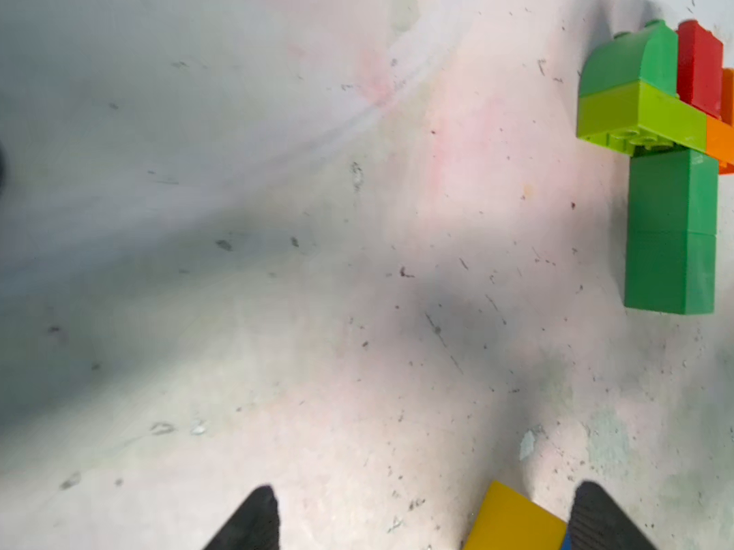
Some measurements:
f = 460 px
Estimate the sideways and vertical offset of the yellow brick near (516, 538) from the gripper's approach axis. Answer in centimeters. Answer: The alignment correction needed for the yellow brick near (516, 538) in gripper coordinates is 3.4 cm right and 8.4 cm down.
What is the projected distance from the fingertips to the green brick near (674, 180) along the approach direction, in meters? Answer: The green brick near (674, 180): 0.155 m.
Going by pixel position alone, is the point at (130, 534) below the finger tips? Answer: Yes.
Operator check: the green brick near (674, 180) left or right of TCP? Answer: Right, that's it.
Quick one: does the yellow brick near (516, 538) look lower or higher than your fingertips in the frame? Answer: In the frame, the yellow brick near (516, 538) appears lower than the fingertips.
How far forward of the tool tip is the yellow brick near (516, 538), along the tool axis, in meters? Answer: 0.041 m from the fingertips.
